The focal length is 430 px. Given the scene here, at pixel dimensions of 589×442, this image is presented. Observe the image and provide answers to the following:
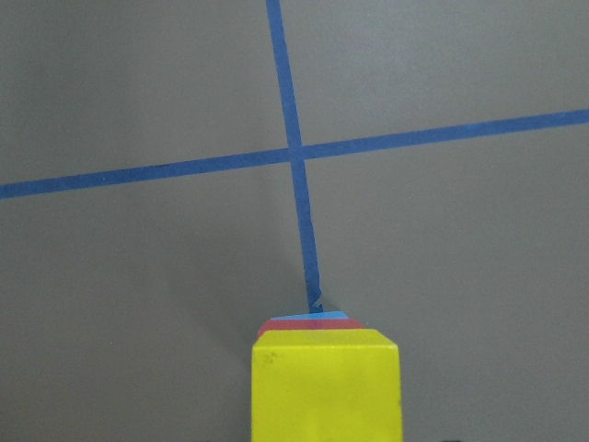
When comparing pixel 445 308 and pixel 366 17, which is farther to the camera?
pixel 366 17

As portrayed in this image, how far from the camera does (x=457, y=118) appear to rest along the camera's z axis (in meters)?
0.302

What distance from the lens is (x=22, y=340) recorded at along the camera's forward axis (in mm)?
289

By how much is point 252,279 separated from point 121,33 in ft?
0.673

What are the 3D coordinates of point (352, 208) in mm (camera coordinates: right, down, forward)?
(41, -10, 296)

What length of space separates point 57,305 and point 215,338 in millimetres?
111

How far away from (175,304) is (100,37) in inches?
8.00

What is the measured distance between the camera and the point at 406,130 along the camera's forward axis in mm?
302

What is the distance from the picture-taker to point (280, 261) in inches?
11.52

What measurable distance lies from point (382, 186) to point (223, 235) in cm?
11.6

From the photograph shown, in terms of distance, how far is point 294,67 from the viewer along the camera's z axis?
1.013 feet

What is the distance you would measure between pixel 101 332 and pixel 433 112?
27.5cm

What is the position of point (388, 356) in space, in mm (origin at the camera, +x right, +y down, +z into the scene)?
(32, 45, 144)

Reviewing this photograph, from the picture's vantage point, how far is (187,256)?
0.965 feet

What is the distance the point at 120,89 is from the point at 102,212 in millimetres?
90

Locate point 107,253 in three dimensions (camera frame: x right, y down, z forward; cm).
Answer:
(-12.9, 2.1, 29.5)

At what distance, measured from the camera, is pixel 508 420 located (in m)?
0.278

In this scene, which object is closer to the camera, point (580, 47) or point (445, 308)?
point (445, 308)

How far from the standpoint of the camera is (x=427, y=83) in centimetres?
30.5

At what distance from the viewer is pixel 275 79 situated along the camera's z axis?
12.12 inches
